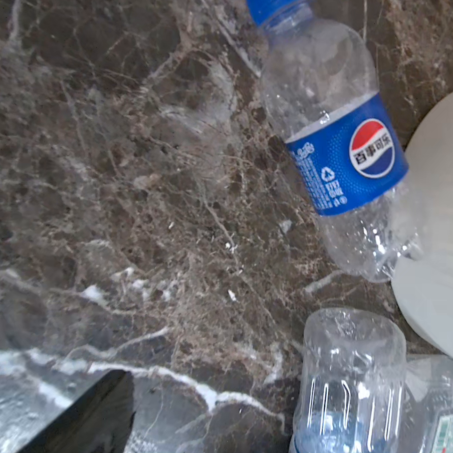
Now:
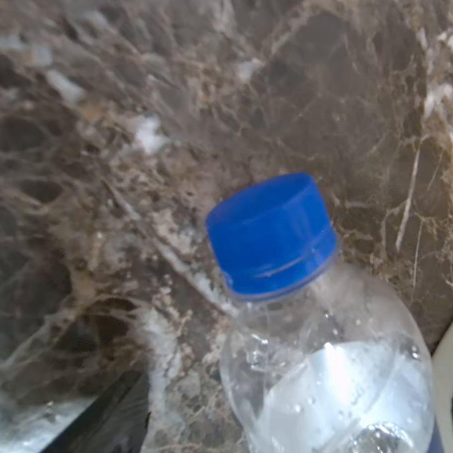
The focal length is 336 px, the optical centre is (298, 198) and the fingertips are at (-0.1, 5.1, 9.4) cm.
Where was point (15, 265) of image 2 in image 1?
[156, 21]
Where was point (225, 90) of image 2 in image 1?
out of view
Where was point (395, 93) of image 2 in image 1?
out of view
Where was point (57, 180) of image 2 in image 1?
out of view
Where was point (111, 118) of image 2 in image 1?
out of view
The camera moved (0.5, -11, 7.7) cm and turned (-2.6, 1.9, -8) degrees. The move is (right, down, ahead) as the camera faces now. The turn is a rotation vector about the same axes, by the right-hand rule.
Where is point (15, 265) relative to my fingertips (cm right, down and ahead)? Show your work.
Match in image 1: (156, 21)
Lens distortion: small, but non-square pixels can throw off triangulation
Depth by eye ≈ 7.8 cm
Right of the camera = (x − centre x) × depth / focal length = (15 − 298) × 7.8 / 336 = -6.6 cm
Down from the camera = (y − centre y) × depth / focal length = (265 − 198) × 7.8 / 336 = 1.6 cm
From the fingertips = (right, down, depth) − fingertips = (-6.6, 1.6, 7.8) − (-0.1, 5.1, 9.4) = (-6.5, -3.5, -1.6) cm
Would the fingertips close on that exact spot? no
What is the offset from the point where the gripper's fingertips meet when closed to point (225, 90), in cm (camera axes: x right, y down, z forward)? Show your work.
Match in image 1: out of view, so can't triangulate
Depth by eye ≈ 9.5 cm
Right of the camera ≈ -2.1 cm
Down from the camera ≈ -2.8 cm
From the fingertips = (right, down, depth) − fingertips = (-2.1, -2.8, 9.5) − (-0.1, 5.1, 9.4) = (-2.0, -7.9, 0.1) cm
Would the fingertips close on that exact spot? no
